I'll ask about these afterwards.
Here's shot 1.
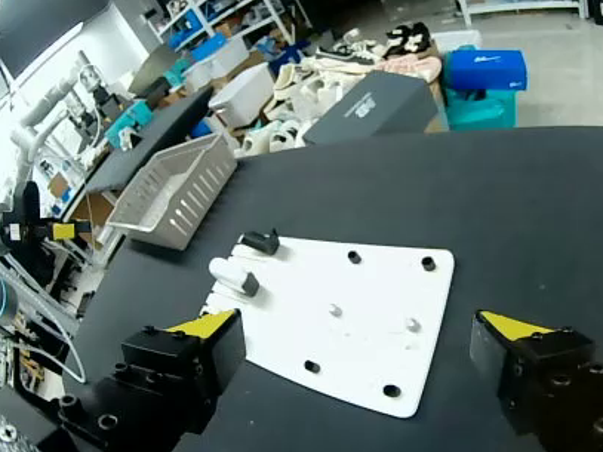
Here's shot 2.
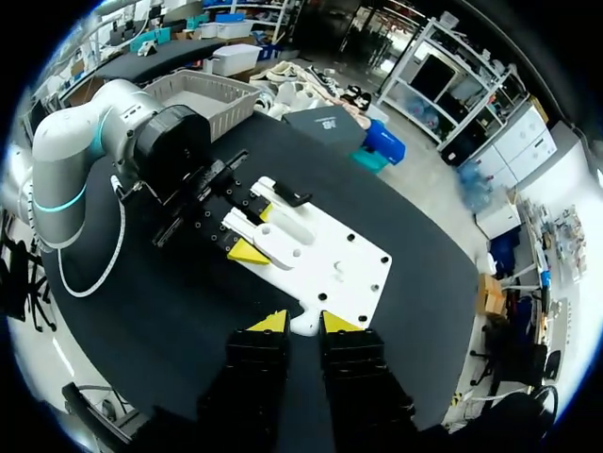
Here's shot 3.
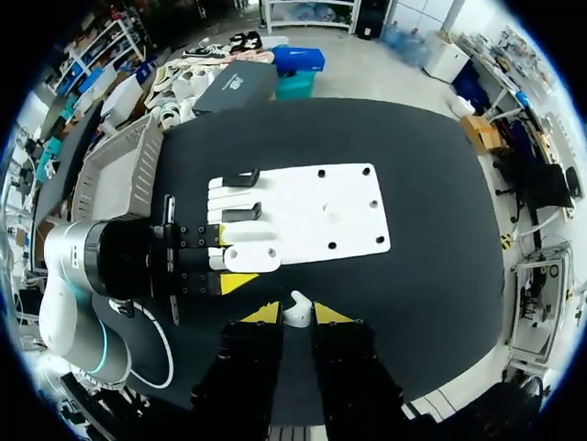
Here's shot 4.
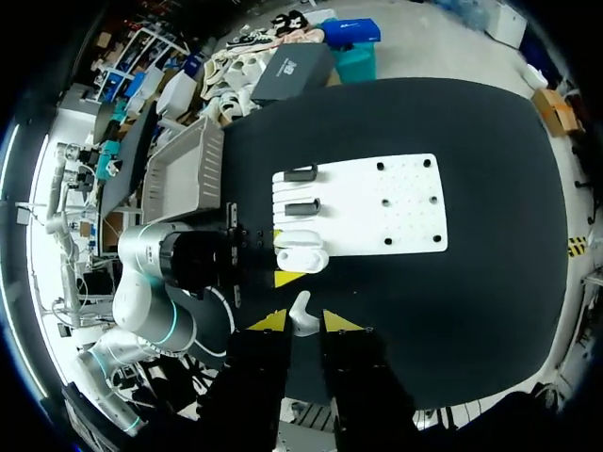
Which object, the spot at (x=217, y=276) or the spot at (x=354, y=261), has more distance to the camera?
the spot at (x=354, y=261)

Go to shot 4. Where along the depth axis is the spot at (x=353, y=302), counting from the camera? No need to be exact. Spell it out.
thirty-two centimetres

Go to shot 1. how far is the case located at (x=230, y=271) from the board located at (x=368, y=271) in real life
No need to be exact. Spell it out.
sixteen centimetres

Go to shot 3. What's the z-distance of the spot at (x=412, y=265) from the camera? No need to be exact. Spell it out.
twenty-nine centimetres

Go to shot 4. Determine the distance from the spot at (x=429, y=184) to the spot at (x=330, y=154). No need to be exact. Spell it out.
eighteen centimetres

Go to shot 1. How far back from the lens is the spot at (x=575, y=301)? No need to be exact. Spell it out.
eighteen centimetres

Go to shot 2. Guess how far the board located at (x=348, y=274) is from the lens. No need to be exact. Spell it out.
thirty-three centimetres

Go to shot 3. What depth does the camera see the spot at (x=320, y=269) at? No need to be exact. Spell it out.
thirty centimetres

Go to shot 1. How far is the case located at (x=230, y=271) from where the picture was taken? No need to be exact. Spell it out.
thirty-five centimetres

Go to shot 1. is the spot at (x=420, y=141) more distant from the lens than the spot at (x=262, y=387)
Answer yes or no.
yes

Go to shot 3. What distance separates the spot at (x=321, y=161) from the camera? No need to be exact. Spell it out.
thirty-three centimetres

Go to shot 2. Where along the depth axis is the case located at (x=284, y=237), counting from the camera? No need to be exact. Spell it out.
seventeen centimetres

